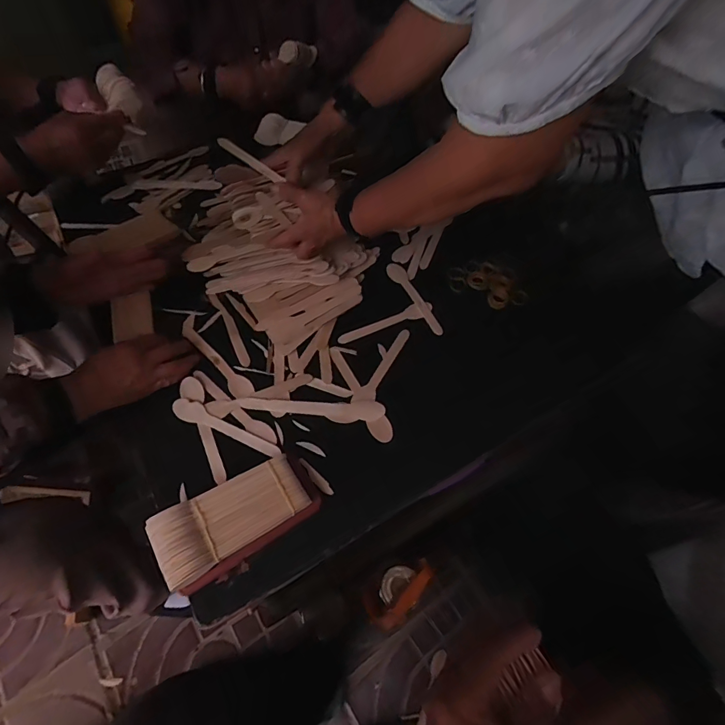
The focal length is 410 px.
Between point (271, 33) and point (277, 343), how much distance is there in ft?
3.052

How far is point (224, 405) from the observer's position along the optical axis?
54.4 centimetres

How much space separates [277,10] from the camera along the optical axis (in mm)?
1026

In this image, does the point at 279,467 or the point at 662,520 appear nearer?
the point at 279,467

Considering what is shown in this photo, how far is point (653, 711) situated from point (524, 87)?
797 millimetres

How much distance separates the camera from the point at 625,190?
71.3 cm

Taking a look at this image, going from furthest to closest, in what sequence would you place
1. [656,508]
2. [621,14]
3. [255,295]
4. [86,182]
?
[656,508] > [86,182] > [255,295] > [621,14]

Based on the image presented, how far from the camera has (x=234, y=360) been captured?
1.929 feet

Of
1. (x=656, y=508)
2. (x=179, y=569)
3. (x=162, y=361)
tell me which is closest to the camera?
(x=179, y=569)

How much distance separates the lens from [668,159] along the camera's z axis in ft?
1.638

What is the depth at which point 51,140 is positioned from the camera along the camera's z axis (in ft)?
2.131

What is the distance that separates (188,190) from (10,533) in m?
0.616

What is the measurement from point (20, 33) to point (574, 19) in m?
1.268

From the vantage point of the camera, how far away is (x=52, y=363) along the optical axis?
0.888 m

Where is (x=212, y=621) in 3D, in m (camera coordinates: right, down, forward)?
(-0.154, 0.266, 0.424)

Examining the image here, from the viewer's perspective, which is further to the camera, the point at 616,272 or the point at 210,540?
the point at 616,272

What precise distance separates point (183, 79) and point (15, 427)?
86.9 cm

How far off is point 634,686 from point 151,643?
80.1 cm

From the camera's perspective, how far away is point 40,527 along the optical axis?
1.644 ft

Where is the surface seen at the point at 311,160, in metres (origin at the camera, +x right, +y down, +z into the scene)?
(-0.073, -0.289, 0.592)

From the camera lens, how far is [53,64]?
3.382 feet

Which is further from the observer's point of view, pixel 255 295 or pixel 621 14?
pixel 255 295

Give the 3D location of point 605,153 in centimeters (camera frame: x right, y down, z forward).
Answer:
(45.5, -39.1, 77.3)
